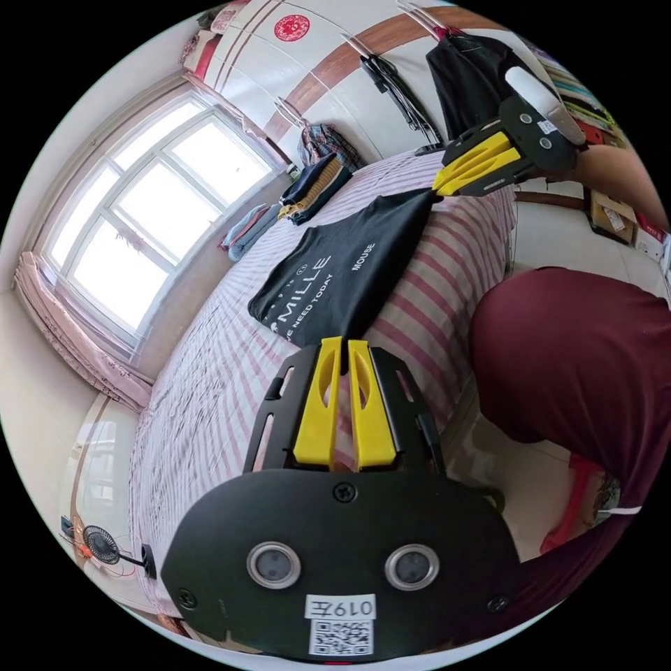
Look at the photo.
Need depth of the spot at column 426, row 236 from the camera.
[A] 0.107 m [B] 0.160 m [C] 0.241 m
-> [C]
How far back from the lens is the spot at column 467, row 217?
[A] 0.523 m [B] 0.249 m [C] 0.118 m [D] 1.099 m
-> [B]
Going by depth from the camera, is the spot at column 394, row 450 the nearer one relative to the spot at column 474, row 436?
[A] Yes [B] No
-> [A]
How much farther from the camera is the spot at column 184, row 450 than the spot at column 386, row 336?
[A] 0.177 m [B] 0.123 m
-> [A]
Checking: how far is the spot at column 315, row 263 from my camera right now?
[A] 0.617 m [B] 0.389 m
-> [B]
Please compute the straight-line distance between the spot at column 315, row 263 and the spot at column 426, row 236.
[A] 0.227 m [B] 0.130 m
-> [A]
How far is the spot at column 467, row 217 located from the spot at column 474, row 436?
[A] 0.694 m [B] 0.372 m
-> [A]
